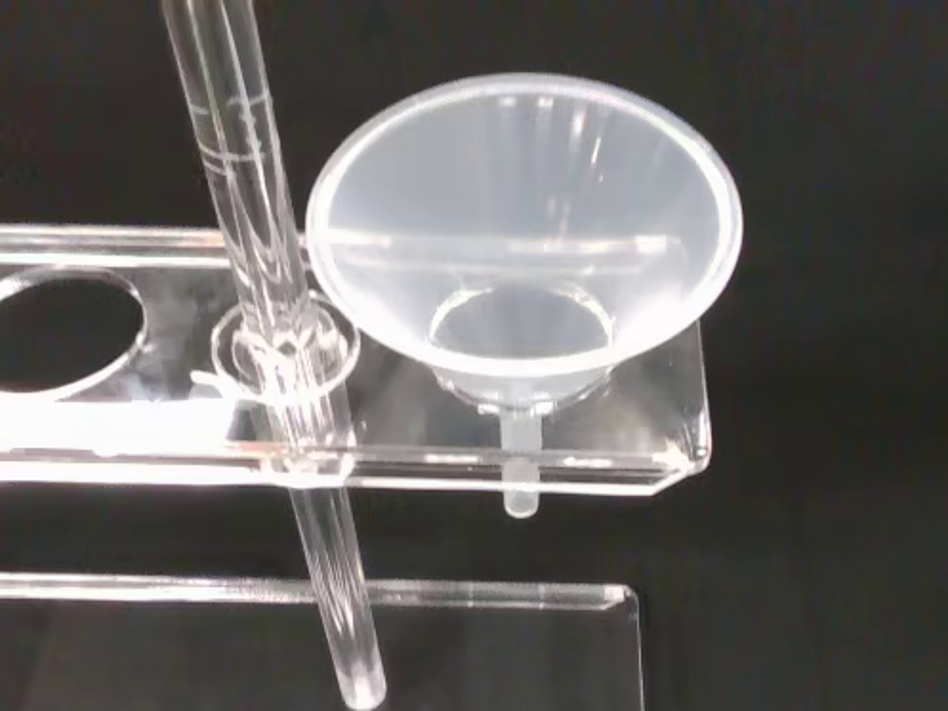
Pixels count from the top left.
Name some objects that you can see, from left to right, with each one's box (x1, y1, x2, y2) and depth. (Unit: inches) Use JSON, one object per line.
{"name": "clear glass graduated tube", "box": [162, 0, 385, 711], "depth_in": 10.6}
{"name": "translucent plastic funnel", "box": [307, 74, 742, 452], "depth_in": 11.0}

